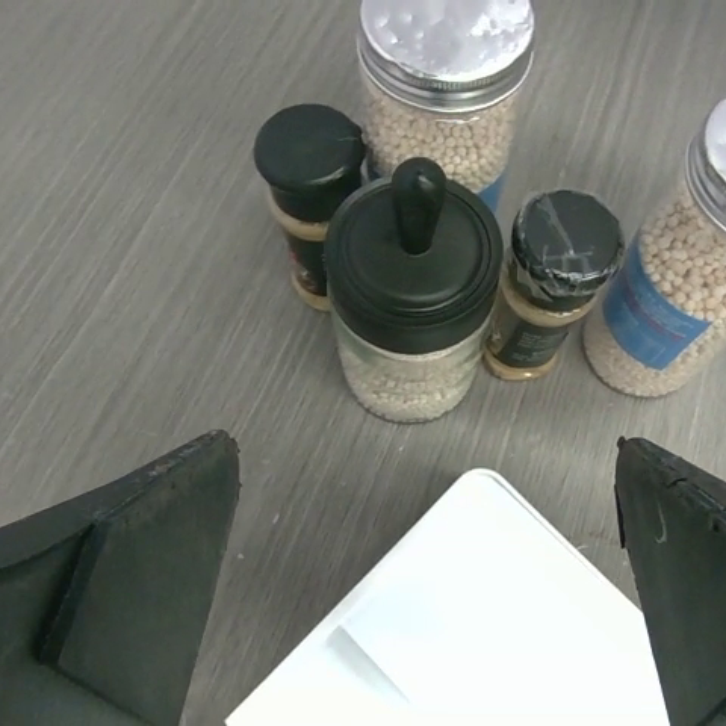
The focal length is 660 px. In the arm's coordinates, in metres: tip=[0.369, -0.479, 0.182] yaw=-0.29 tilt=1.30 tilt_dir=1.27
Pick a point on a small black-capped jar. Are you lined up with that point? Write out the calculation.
Small black-capped jar: at (566, 233)
Going straight down, the gripper lands at: (419, 536)
Error right in the image ≈ 0.051 m
Error up in the image ≈ 0.094 m
Image right, in the arm's axes = (cos(yaw), sin(yaw)) = (cos(-0.29), sin(-0.29)) = (0.958, -0.286)
Image up, in the arm's axes = (-sin(yaw), cos(yaw)) = (0.286, 0.958)
Move = error right * image right + error up * image up = 0.051 * (0.958, -0.286) + 0.094 * (0.286, 0.958) = (0.076, 0.075) m
Target = tip + move = (0.369, -0.479) + (0.076, 0.075) = (0.445, -0.404) m
Length of the move = sqrt(0.076^2 + 0.075^2) = 0.107 m
Lined up (within 0.02 m)? 0.107 >= 0.02, so no
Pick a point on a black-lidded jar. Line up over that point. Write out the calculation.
Black-lidded jar: at (415, 238)
Going straight down, the gripper lands at: (419, 536)
Error right in the image ≈ -0.003 m
Error up in the image ≈ 0.080 m
Image right, in the arm's axes = (cos(yaw), sin(yaw)) = (cos(-0.29), sin(-0.29)) = (0.958, -0.286)
Image up, in the arm's axes = (-sin(yaw), cos(yaw)) = (0.286, 0.958)
Move = error right * image right + error up * image up = -0.003 * (0.958, -0.286) + 0.080 * (0.286, 0.958) = (0.020, 0.077) m
Target = tip + move = (0.369, -0.479) + (0.020, 0.077) = (0.389, -0.402) m
Length of the move = sqrt(0.020^2 + 0.077^2) = 0.080 m
Lined up to begin with (within 0.02 m)? 0.080 >= 0.02, so no
